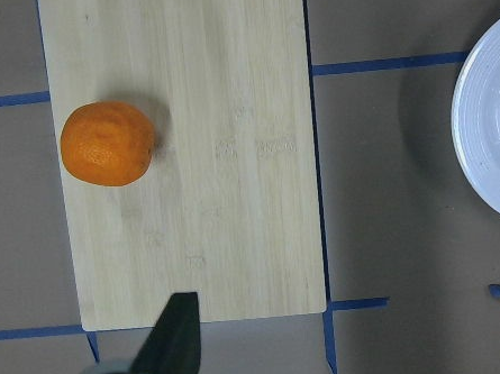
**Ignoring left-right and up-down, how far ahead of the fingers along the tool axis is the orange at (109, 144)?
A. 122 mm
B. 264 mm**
B

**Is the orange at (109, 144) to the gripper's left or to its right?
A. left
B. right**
A

